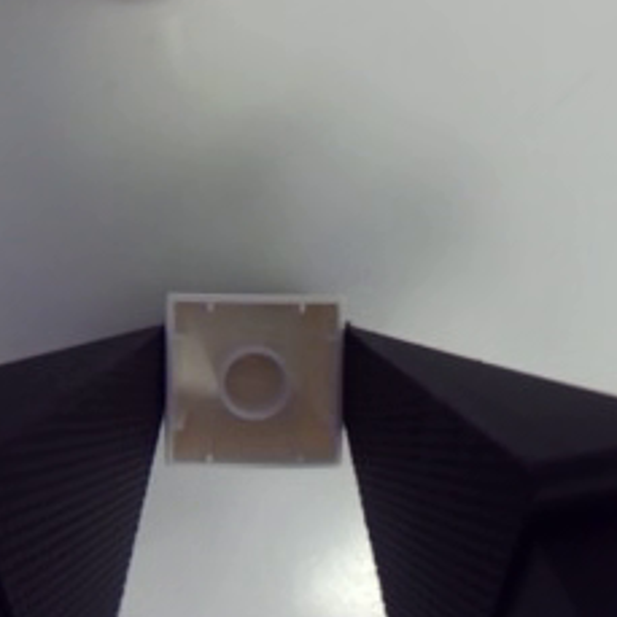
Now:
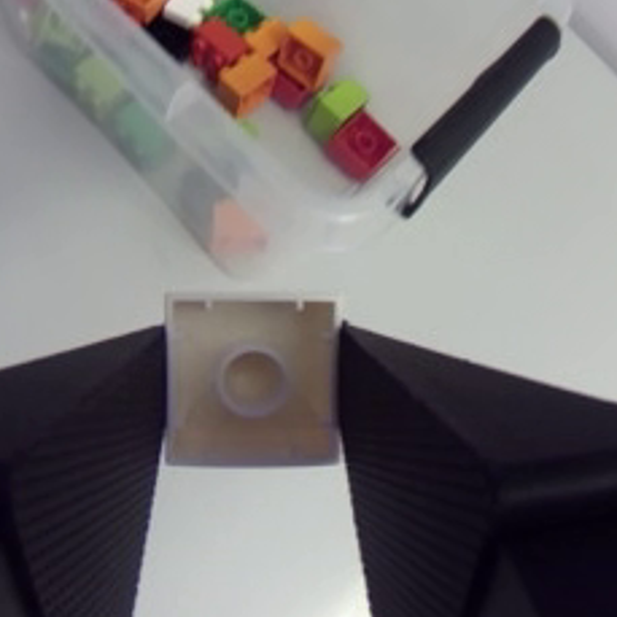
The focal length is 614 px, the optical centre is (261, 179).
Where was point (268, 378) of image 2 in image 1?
moved
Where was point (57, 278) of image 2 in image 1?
out of view
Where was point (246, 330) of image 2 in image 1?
moved
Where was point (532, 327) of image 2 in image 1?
out of view
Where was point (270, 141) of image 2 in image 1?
out of view
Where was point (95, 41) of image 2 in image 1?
out of view
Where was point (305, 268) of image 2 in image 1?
out of view
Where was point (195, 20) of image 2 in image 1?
out of view
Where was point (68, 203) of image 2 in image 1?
out of view
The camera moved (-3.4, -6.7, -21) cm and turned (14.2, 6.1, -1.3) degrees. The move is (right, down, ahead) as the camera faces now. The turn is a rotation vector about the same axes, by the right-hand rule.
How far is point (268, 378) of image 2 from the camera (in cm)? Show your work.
Match in image 1: it moved, so can't triangulate
Estimated depth ~ 10.5 cm
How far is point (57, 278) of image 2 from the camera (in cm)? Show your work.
Match in image 1: out of view, so can't triangulate
Estimated depth ~ 33.2 cm
